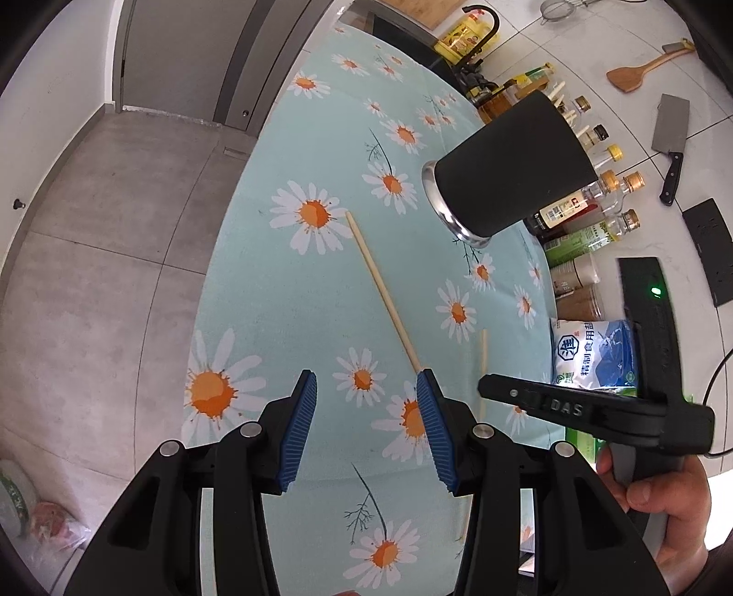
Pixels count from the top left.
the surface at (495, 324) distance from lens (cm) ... 27.6
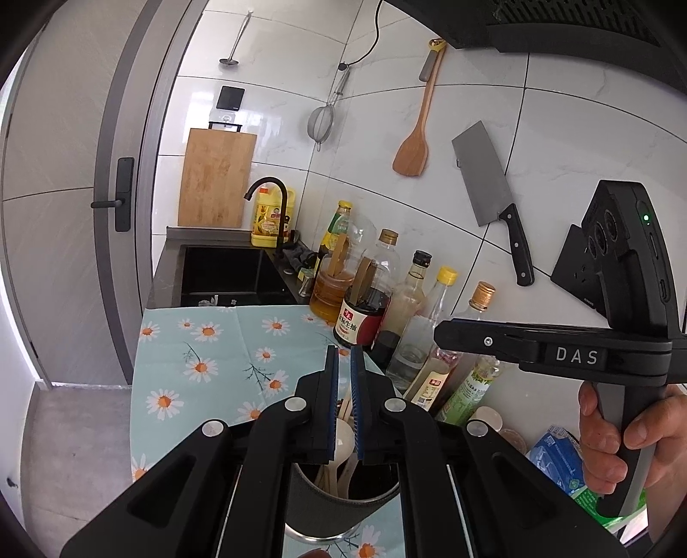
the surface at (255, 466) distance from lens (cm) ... 5.1
